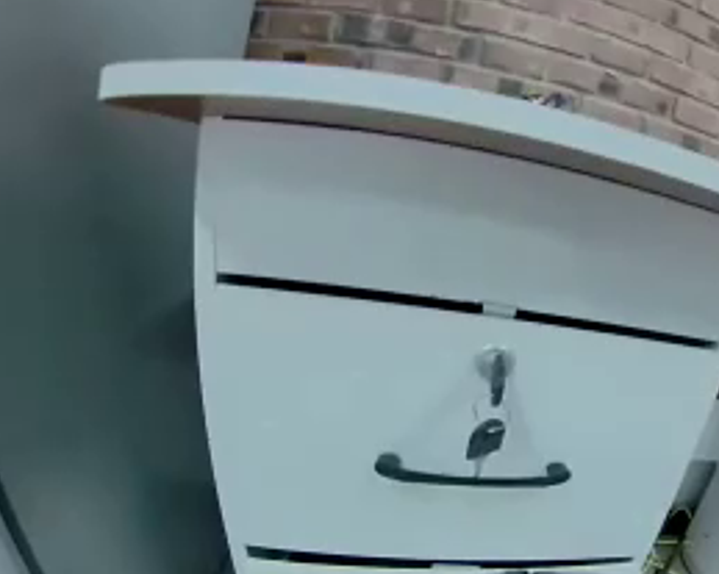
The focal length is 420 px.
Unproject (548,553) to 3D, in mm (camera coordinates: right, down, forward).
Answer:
(126, 196, 242)

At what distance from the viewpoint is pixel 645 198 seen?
0.188 metres

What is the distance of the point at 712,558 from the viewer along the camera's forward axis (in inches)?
22.41

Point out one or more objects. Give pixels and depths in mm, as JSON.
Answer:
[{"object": "dark curved handle", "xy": [470, 475], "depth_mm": 236}, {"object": "desk drawer", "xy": [334, 414], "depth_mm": 243}]

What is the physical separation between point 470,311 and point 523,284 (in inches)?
1.28

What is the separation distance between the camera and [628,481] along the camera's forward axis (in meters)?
0.218

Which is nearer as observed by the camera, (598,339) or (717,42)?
(598,339)

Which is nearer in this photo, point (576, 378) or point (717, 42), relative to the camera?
point (576, 378)

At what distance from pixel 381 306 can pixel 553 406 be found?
115 millimetres

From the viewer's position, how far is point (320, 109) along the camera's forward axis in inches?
7.04

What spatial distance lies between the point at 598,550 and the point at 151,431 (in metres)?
0.549

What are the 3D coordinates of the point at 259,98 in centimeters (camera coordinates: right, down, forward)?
(-4.1, -7.3, 17.0)

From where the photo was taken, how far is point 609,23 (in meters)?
0.637

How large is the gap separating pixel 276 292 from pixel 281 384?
0.052 metres

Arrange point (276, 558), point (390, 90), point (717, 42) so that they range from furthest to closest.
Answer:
1. point (717, 42)
2. point (276, 558)
3. point (390, 90)

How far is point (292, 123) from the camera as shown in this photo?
0.219m

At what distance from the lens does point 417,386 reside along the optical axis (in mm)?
230

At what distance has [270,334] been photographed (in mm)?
238
